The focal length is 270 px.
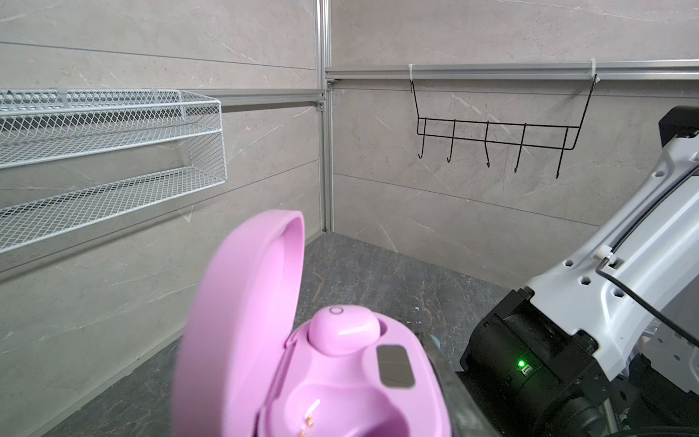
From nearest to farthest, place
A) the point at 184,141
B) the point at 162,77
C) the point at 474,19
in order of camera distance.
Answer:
the point at 162,77 → the point at 184,141 → the point at 474,19

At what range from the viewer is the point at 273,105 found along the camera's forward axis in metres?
0.68

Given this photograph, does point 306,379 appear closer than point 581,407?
Yes

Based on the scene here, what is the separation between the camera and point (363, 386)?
6.7 centimetres

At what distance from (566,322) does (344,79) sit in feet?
2.50

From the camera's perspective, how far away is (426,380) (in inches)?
2.65

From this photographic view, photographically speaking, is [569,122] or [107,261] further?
[569,122]

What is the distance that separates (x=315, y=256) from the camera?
2.641ft

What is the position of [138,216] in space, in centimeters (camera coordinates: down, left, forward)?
(-0.6, 36.8, 48.4)

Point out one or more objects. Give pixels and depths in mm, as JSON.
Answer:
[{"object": "open lilac-pink plastic charging case", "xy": [348, 389], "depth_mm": 68}]

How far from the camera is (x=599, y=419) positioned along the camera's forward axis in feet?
0.54

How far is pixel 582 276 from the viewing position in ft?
0.64

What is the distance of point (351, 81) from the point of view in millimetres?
768

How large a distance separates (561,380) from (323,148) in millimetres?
797

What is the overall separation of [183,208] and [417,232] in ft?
2.01

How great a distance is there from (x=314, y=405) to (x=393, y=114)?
0.76m

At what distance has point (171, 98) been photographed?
454 millimetres

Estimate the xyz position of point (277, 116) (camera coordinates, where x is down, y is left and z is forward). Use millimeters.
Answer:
(-251, 186, 694)
